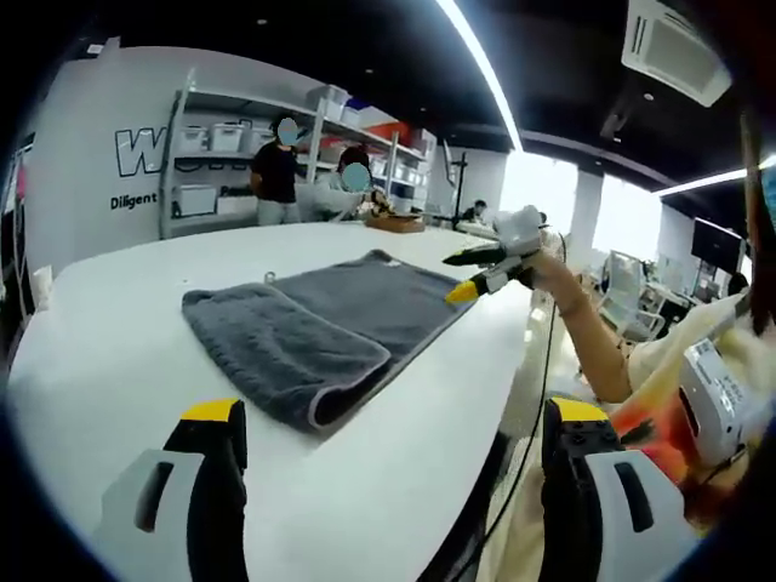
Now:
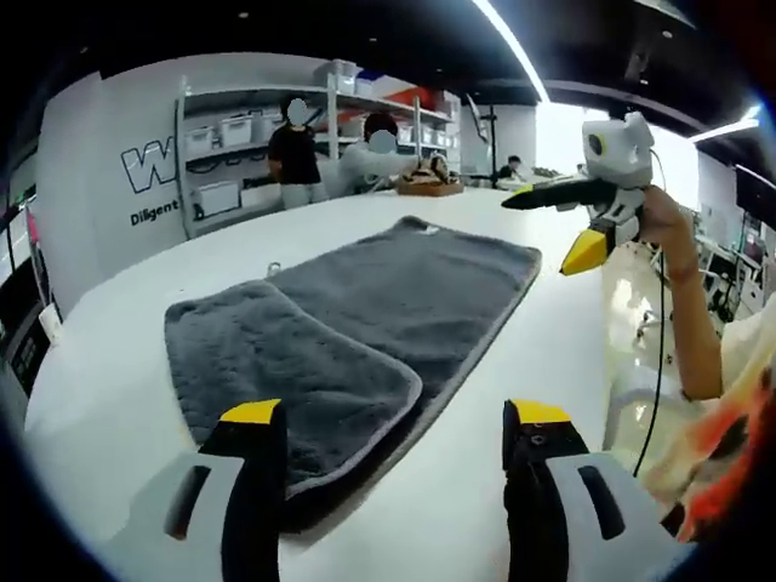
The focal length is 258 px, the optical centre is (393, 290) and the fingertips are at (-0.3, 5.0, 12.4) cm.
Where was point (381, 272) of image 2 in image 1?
[356, 290]
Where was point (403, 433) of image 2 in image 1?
[379, 377]
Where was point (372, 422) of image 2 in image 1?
[360, 368]
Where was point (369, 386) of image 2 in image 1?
[355, 352]
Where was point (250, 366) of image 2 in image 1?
[273, 338]
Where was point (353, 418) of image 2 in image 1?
[348, 366]
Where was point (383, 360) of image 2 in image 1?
[364, 340]
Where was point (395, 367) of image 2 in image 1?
[372, 344]
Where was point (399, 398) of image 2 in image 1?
[376, 358]
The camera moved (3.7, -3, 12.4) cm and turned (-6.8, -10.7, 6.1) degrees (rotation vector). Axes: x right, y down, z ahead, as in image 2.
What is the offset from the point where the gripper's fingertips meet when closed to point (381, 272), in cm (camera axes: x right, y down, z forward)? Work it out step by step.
Same point in image 1: (356, 290)
Lens distortion: small
Without the rotation = (356, 290) rotated by (6.8, 10.7, -6.1) degrees = (403, 261)
Disparity in x = 403 - 381 = 22 px
Pixels from centre = 403 - 393 = 10 px
Depth = (focal length · move right - pixels from centre · move ahead) / disparity = (258 · 3.7 - 10 · 12.4) / 22 = (954.6 - 124) / 22 = 830.6 / 22 = 37.8 cm
Right of the camera = (x - centre x) · depth / focal length = (381 - 393) · 37.8 / 258 = -1.8 cm
Down from the camera = (y - centre y) · depth / focal length = (272 - 290) · 37.8 / 258 = -2.6 cm
Offset = (right, down, depth) - fingertips = (-1.8, -2.6, 37.8) - (-0.3, 5.0, 12.4) = (-1.5, -7.6, 25.4) cm
Between the fingers? no
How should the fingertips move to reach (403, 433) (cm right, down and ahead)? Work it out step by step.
Same point in image 1: (379, 377)
Lens distortion: too large to triangulate
Depth ≈ 14.5 cm
Right of the camera ≈ 0.6 cm
Down from the camera ≈ 9.0 cm
Offset = (right, down, depth) - fingertips = (0.6, 9.0, 14.5) - (-0.3, 5.0, 12.4) = (0.9, 4.0, 2.1) cm
Between the fingers? no
